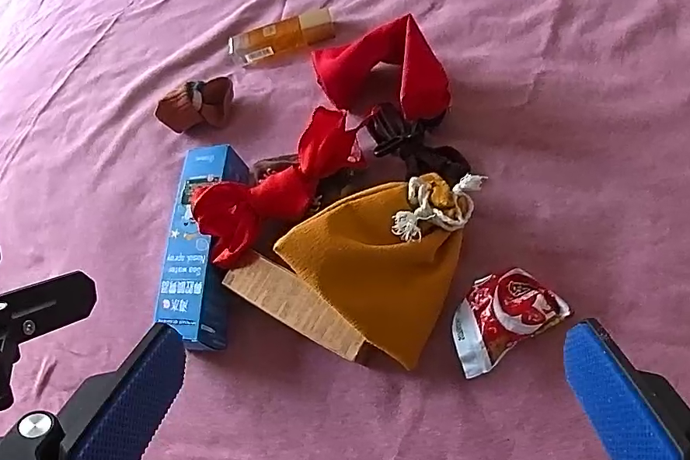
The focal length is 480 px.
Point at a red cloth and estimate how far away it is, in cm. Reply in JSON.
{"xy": [228, 211], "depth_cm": 36.6}
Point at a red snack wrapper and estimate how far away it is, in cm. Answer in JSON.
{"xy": [503, 309], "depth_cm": 31.5}
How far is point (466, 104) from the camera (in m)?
0.444
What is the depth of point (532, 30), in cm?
47.4
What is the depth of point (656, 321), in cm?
32.0
